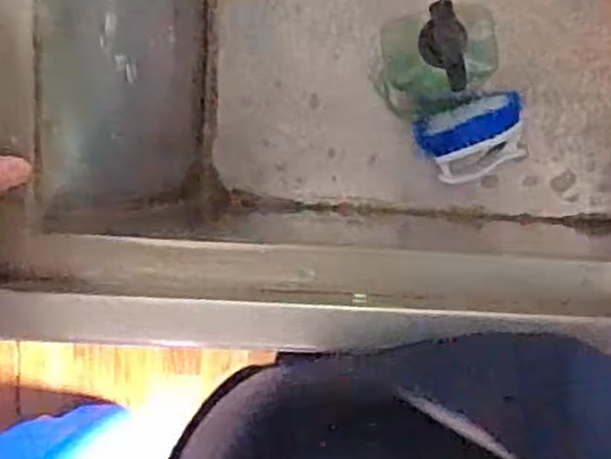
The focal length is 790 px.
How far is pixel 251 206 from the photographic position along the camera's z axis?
858mm

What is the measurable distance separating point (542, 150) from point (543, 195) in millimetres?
50

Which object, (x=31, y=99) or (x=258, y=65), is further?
(x=258, y=65)

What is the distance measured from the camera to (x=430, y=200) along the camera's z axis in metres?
0.84

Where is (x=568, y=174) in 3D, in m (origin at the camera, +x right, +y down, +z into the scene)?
(0.284, -0.060, 0.821)

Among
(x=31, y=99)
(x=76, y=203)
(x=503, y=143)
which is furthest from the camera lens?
(x=503, y=143)

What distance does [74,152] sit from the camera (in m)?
0.52

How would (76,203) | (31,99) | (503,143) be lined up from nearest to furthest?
1. (31,99)
2. (76,203)
3. (503,143)

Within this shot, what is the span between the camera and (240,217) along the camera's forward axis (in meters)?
0.86

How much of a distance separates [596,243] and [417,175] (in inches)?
8.25

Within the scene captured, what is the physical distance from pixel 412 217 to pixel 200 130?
0.24 m

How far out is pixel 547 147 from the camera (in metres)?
0.82

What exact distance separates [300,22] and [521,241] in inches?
13.18

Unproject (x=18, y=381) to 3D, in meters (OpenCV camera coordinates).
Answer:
(-0.499, 0.270, 1.471)

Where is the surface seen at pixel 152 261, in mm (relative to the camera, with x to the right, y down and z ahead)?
(-83, 19, 456)

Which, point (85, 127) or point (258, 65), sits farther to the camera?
point (258, 65)

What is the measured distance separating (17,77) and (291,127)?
41.4 cm

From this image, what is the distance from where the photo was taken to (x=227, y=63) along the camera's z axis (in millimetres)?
851

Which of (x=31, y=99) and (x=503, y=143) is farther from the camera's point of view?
(x=503, y=143)

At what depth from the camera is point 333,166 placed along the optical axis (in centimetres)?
84.8

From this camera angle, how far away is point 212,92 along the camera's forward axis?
0.85m

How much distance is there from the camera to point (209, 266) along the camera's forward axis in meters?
0.46

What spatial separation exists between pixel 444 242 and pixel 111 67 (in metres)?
0.41
